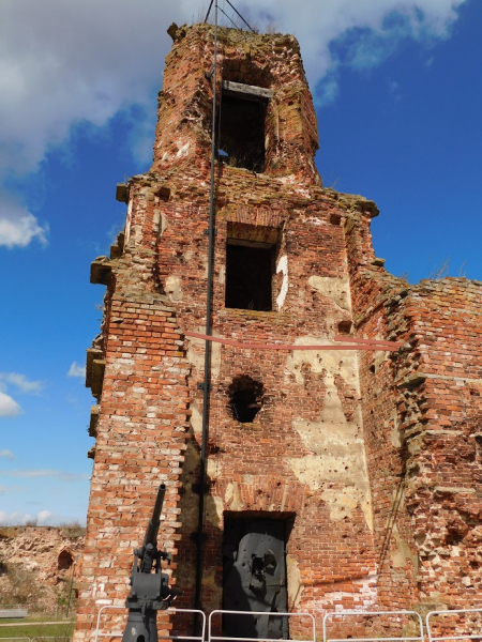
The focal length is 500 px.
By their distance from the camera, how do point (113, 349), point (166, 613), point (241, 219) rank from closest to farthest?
1. point (166, 613)
2. point (113, 349)
3. point (241, 219)

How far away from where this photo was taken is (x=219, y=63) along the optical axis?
1123 centimetres

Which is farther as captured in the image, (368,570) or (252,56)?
(252,56)

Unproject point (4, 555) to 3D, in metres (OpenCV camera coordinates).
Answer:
(-9.11, 9.06, 19.34)

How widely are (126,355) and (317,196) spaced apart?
208 inches

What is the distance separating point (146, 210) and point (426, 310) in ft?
15.5

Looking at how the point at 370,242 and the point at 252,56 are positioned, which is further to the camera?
the point at 252,56

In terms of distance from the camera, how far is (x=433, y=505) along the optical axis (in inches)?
231

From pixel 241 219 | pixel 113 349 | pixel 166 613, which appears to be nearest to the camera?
pixel 166 613

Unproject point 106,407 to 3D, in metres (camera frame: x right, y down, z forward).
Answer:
(-1.49, 0.96, 5.56)

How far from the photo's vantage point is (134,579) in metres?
4.36

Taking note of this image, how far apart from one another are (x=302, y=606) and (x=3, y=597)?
1652 centimetres

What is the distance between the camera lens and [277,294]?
878 cm

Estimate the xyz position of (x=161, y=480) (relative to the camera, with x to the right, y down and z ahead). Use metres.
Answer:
(-0.86, 1.72, 5.38)

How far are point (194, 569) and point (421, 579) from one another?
2684 mm

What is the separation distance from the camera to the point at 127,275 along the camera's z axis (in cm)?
729

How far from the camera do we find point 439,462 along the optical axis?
236 inches

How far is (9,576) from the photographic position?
18953mm

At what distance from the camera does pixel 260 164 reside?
12.1m

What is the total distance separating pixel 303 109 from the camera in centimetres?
1103

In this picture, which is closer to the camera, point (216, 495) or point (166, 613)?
point (166, 613)

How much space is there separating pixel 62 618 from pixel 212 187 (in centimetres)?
1547

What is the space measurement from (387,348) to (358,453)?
163 centimetres
